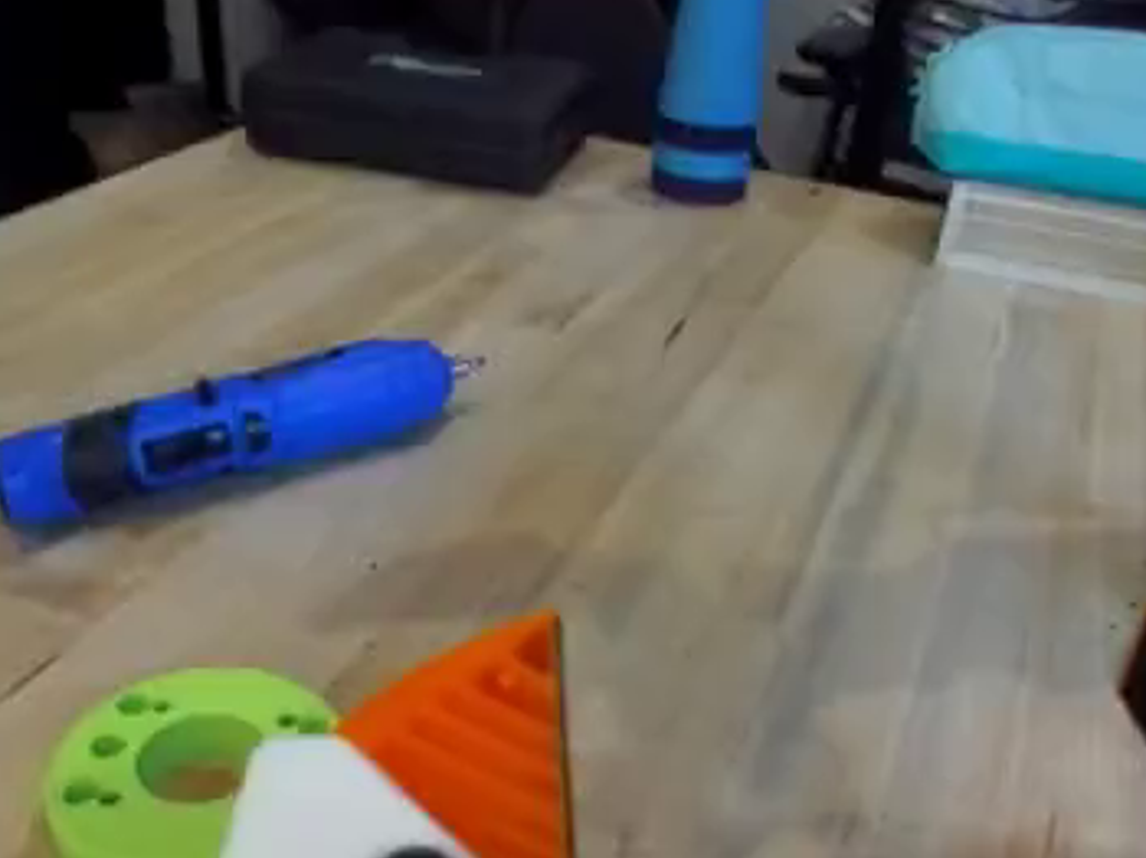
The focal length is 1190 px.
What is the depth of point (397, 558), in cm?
49.1
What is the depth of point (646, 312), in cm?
71.7
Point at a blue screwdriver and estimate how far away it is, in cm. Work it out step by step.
Pixel: (329, 404)
Endpoints: (224, 378), (248, 471)
Apparent size = √((248 − 224)² + (471 − 378)²) = 96 px
True size ≈ 3.9 cm
Distance from the camera = focal length × true size / apparent size = 1190 × 3.9 / 96 = 48.3 cm
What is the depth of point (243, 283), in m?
0.70
